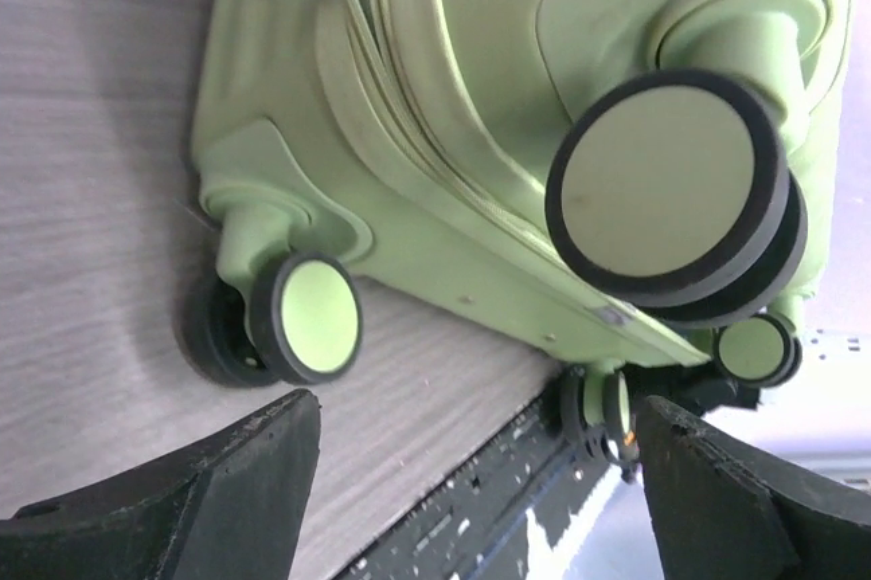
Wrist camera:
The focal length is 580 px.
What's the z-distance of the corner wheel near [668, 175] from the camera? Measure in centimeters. Around 12.9 centimeters
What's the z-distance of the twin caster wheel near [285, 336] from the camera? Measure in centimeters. Around 21.6 centimeters
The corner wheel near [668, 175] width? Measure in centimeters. Around 5.3 centimeters
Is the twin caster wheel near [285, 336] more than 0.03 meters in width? Yes
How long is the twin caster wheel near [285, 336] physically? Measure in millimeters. Around 71 millimeters
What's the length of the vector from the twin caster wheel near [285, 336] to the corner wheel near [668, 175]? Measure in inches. Around 5.9 inches
